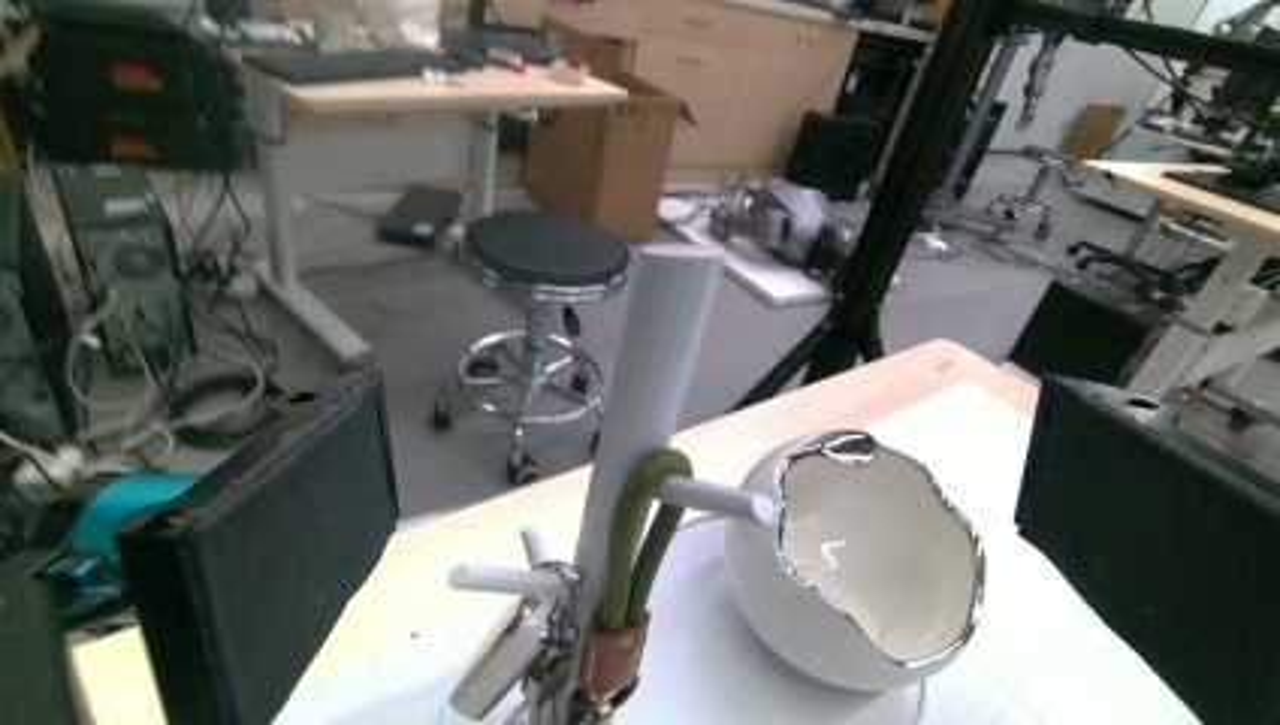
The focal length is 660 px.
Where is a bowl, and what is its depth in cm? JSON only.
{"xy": [858, 578], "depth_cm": 38.7}
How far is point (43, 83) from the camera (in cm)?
194.8
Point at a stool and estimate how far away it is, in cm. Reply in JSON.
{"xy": [538, 255], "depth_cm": 118.7}
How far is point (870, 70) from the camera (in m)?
3.506
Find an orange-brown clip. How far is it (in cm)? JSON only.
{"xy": [611, 647], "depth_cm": 20.8}
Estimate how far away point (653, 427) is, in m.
0.178
